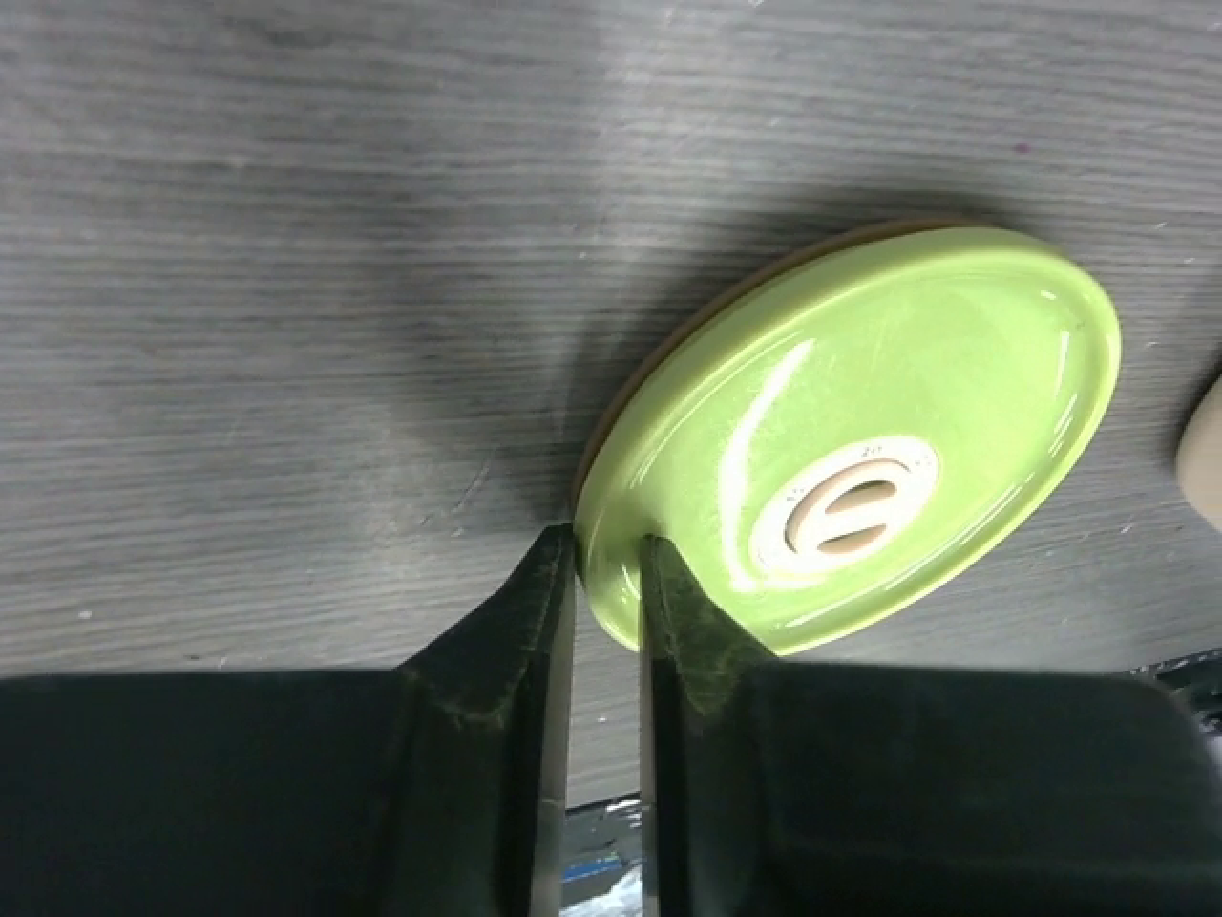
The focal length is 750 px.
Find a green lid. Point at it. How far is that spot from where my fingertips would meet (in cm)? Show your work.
Where the fingertips would meet: at (600, 547), depth ≈ 14.9 cm
Green lid: at (875, 411), depth ≈ 14.0 cm
Ahead = object depth − fingertip depth = 14.0 − 14.9 = -0.9 cm
Right of the fingertips ≈ 5.2 cm
Down from the fingertips ≈ -2.6 cm
Distance = √(ahead² + right² + down²) = √((-0.9)² + 5.2² + (-2.6)²) = 5.9 cm
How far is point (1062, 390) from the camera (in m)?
0.151
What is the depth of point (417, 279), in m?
0.106
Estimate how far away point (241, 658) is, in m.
0.153
